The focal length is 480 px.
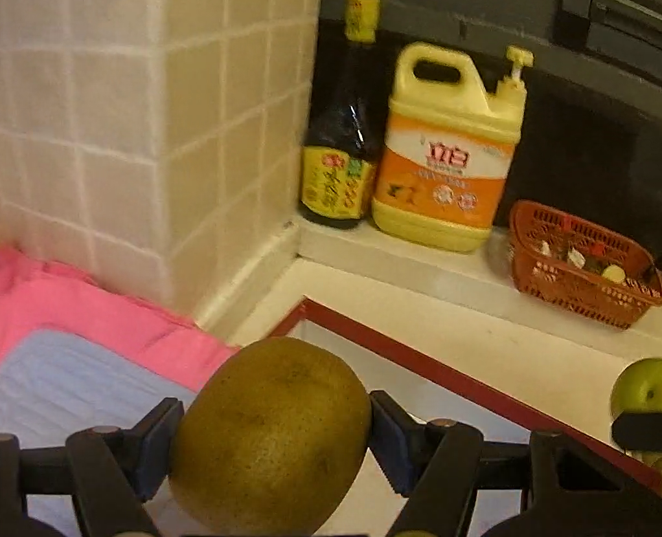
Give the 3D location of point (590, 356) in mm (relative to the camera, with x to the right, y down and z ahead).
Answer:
(312, 101, 511)

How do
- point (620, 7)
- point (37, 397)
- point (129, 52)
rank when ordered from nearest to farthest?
point (129, 52) < point (37, 397) < point (620, 7)

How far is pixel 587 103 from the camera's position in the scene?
0.469 meters

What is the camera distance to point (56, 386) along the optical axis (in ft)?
1.071

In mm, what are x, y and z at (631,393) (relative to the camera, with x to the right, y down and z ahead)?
(144, 56, 191)

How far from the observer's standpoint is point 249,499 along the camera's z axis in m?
0.105

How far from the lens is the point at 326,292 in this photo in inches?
21.39

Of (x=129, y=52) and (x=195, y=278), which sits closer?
(x=129, y=52)

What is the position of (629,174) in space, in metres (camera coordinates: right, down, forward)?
(0.368, -0.116, 0.501)

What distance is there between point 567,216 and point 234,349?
1.446 ft

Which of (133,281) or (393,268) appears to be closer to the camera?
(133,281)

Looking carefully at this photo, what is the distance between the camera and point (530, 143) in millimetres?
525

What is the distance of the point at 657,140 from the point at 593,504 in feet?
1.836

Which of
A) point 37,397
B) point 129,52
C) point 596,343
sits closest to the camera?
point 129,52

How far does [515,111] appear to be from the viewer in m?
0.465

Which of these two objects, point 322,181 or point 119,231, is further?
point 322,181

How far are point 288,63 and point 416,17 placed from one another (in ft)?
0.522

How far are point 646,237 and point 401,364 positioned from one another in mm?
435

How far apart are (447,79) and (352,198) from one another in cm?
17.2

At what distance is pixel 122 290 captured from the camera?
371 millimetres

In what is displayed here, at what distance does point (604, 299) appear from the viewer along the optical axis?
0.478 meters

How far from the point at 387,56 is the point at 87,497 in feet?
1.672

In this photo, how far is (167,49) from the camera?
0.848 ft
